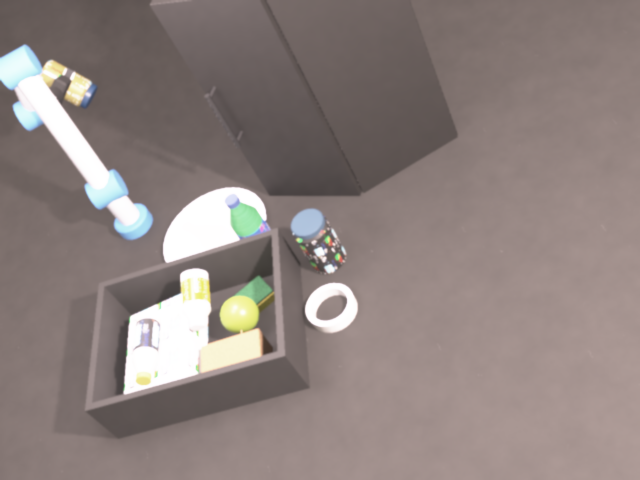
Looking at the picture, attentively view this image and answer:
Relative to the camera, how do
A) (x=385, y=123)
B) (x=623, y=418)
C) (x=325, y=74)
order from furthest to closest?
(x=385, y=123) → (x=325, y=74) → (x=623, y=418)

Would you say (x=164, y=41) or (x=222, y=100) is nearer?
(x=222, y=100)

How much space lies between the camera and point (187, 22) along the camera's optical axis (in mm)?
1609

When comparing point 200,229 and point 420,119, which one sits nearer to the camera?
point 420,119

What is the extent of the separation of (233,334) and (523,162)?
26.56 inches

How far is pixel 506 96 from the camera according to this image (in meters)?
1.92

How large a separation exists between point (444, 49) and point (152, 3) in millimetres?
764

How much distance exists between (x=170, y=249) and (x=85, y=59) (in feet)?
3.02

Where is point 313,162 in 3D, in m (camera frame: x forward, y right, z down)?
(1.844, -0.013, -0.160)

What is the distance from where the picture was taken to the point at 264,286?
5.897ft

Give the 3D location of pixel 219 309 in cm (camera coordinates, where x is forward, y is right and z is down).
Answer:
(184.4, -20.7, 14.3)

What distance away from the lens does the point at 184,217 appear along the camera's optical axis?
203.8 centimetres

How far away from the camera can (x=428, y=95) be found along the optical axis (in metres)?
1.79

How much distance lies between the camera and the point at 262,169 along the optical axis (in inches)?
75.54

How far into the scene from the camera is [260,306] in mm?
1787

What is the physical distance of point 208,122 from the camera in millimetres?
2239

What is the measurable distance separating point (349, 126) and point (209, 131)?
0.56 m

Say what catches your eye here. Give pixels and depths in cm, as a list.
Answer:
- jar (77, 87): 212.1 cm
